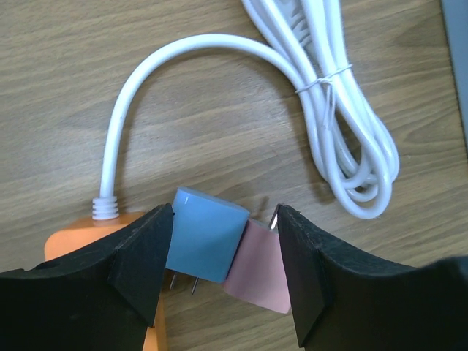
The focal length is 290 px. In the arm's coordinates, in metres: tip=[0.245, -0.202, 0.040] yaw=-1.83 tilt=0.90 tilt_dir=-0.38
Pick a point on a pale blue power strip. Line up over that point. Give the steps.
Pale blue power strip: at (455, 39)
Spot straight below the gripper: (224, 210)
Offset right in the image ≈ 0.157 m
Offset up in the image ≈ 0.109 m
Image right, in the arm's axes = (cos(yaw), sin(yaw)) = (cos(-1.83), sin(-1.83)) = (-0.256, -0.967)
Image up, in the arm's axes = (-sin(yaw), cos(yaw)) = (0.967, -0.256)
Move = offset right · image right + offset up · image up = 0.157 · (-0.256, -0.967) + 0.109 · (0.967, -0.256) = (0.065, -0.180) m
Goal = tip + move = (0.245, -0.202) + (0.065, -0.180) = (0.310, -0.382) m
Distance to move = √(0.065² + (-0.180)²) = 0.191 m
Lined up already (within 0.02 m)? 0.191 ≥ 0.02, so no
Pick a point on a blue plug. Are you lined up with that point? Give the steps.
Blue plug: at (210, 223)
Spot straight below the gripper: (224, 210)
Offset right in the image ≈ -0.006 m
Offset up in the image ≈ -0.007 m
Image right, in the arm's axes = (cos(yaw), sin(yaw)) = (cos(-1.83), sin(-1.83)) = (-0.256, -0.967)
Image up, in the arm's axes = (-sin(yaw), cos(yaw)) = (0.967, -0.256)
Move = offset right · image right + offset up · image up = -0.006 · (-0.256, -0.967) + (-0.007) · (0.967, -0.256) = (-0.005, 0.008) m
Goal = tip + move = (0.245, -0.202) + (-0.005, 0.008) = (0.240, -0.194) m
Distance to move = √((-0.005)² + 0.008²) = 0.009 m
Lined up (within 0.02 m)? 0.009 < 0.02, so yes
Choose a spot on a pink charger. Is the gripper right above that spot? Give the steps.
Pink charger: at (256, 281)
Spot straight below the gripper: (224, 210)
Offset right in the image ≈ 0.019 m
Offset up in the image ≈ -0.040 m
Image right, in the arm's axes = (cos(yaw), sin(yaw)) = (cos(-1.83), sin(-1.83)) = (-0.256, -0.967)
Image up, in the arm's axes = (-sin(yaw), cos(yaw)) = (0.967, -0.256)
Move = offset right · image right + offset up · image up = 0.019 · (-0.256, -0.967) + (-0.040) · (0.967, -0.256) = (-0.044, -0.008) m
Goal = tip + move = (0.245, -0.202) + (-0.044, -0.008) = (0.201, -0.210) m
Distance to move = √((-0.044)² + (-0.008)²) = 0.045 m
Lined up (within 0.02 m)? 0.045 ≥ 0.02, so no
